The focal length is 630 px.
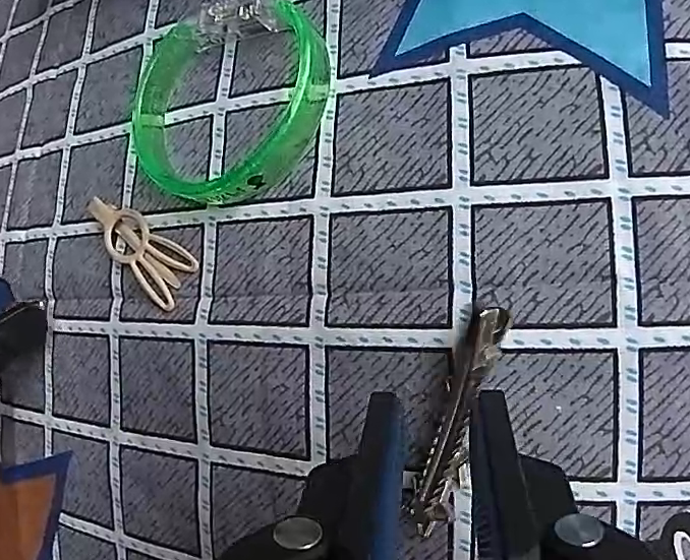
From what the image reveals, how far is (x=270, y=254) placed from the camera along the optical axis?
0.637 feet

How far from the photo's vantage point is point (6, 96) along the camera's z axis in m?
0.287

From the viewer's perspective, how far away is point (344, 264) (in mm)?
182

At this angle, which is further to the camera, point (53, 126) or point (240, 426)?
point (53, 126)

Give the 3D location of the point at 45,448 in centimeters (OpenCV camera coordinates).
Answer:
(-12.7, 7.0, 23.5)

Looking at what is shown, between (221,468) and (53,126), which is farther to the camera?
(53,126)

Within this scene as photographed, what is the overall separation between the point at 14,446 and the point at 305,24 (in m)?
0.213

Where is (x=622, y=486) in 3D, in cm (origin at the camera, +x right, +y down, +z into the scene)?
(6.8, 5.3, 14.0)

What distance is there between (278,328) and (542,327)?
79mm

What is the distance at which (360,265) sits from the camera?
180mm

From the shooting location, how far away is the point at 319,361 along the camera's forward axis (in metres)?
0.181

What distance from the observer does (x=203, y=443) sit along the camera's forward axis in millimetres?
197

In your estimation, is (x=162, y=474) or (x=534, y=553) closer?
(x=534, y=553)

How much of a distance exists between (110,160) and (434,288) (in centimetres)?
14.5

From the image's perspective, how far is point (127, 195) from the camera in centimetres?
22.8

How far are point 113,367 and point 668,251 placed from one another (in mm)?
188

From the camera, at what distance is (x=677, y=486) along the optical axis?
13.3cm
